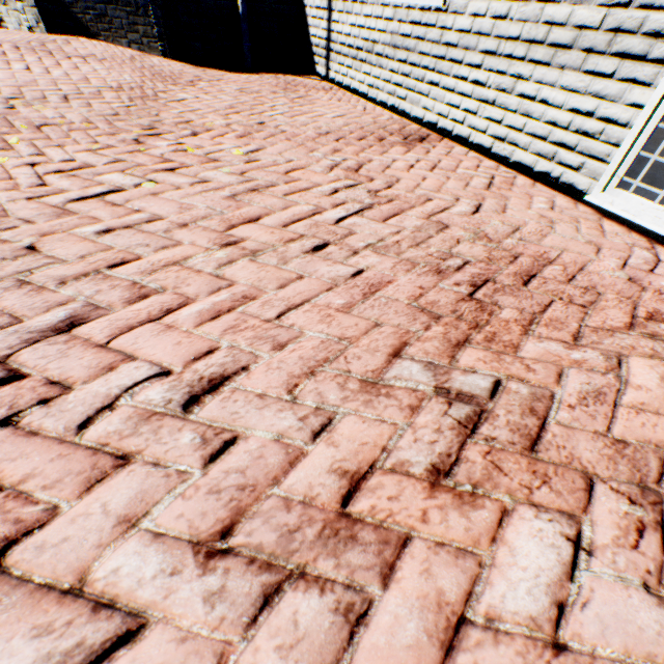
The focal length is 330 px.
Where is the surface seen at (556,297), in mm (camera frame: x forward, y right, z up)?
(1798, 1216, 188)

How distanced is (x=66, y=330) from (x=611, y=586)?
1.99 metres

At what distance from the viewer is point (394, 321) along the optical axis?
1550mm

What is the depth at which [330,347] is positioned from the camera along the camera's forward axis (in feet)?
4.60

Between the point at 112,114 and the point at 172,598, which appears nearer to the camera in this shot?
the point at 172,598

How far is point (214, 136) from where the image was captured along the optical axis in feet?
10.2

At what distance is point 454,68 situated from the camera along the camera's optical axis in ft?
11.1

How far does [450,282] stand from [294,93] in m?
4.35

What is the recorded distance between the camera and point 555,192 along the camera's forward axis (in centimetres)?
291

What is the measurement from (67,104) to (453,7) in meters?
3.90

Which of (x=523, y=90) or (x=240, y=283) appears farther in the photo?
(x=523, y=90)

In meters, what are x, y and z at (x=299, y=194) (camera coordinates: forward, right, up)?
(2.40, -0.24, 0.99)

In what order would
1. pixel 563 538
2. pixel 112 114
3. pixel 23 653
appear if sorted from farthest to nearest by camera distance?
pixel 112 114, pixel 563 538, pixel 23 653

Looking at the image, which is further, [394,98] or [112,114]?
[394,98]

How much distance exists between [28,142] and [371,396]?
3.30m

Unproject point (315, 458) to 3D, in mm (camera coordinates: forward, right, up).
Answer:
(1062, -51, -403)

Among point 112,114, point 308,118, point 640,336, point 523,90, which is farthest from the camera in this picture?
point 308,118

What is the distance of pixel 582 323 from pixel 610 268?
717 millimetres

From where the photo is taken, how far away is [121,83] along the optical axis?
4000 mm

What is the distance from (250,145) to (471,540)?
3288 millimetres

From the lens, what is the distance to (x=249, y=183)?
8.07ft

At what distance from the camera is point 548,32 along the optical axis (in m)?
2.57

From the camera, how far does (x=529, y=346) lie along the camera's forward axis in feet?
4.96
